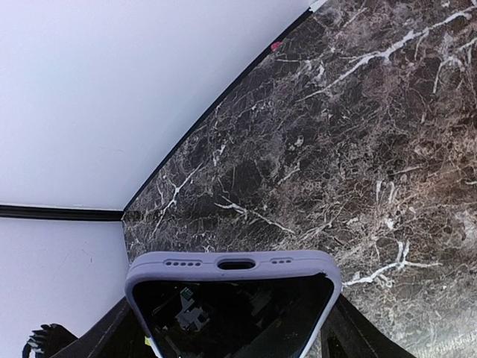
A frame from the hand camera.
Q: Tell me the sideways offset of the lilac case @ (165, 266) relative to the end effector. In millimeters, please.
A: Just about 20mm left.
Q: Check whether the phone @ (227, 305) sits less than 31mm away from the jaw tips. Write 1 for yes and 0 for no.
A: 1
